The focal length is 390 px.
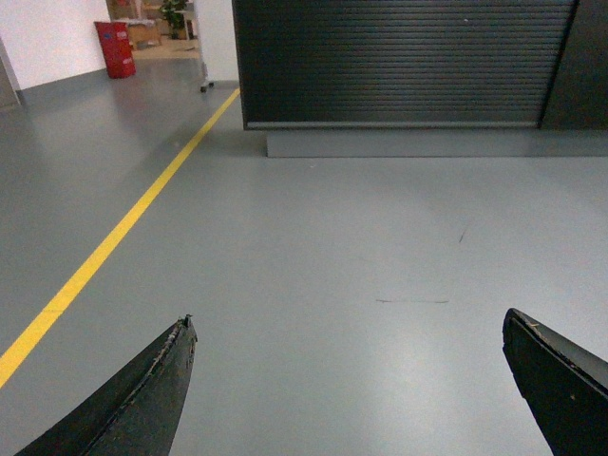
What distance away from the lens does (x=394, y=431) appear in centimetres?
71.2

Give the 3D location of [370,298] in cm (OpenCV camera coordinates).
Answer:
(16.3, 17.2, 105.8)

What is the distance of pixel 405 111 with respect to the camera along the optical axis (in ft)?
5.44

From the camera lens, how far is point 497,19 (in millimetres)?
1472

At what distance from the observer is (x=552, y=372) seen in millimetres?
80

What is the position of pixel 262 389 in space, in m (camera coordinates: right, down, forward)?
(-0.105, 0.329, 0.818)

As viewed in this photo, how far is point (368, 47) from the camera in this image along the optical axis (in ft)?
5.03

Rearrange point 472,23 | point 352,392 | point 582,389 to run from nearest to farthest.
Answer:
point 582,389 < point 352,392 < point 472,23

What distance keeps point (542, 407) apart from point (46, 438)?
0.10 m

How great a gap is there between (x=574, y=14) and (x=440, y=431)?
63.96 inches

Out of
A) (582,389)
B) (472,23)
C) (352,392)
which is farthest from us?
(472,23)

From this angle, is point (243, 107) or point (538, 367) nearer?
point (538, 367)

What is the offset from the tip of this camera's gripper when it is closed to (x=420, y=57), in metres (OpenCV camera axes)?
(0.434, -0.756, 1.453)

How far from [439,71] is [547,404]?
1732 millimetres

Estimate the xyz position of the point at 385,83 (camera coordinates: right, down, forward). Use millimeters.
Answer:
(308, -646, 1600)

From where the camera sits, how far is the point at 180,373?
9.0 cm

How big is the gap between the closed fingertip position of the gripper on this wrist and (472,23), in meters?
1.74

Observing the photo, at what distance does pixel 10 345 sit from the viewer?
3.021ft

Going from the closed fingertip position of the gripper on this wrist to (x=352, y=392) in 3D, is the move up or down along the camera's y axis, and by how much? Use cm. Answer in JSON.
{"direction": "down", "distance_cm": 30.7}

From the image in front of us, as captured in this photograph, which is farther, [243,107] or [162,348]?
[243,107]

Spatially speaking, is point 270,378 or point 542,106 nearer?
point 270,378

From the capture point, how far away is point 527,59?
1553 mm

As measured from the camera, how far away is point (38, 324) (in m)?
0.99

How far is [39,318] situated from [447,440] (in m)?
1.03

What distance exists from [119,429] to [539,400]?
87 mm

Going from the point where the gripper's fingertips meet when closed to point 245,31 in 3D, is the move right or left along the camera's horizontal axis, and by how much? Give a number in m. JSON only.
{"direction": "left", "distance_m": 0.273}
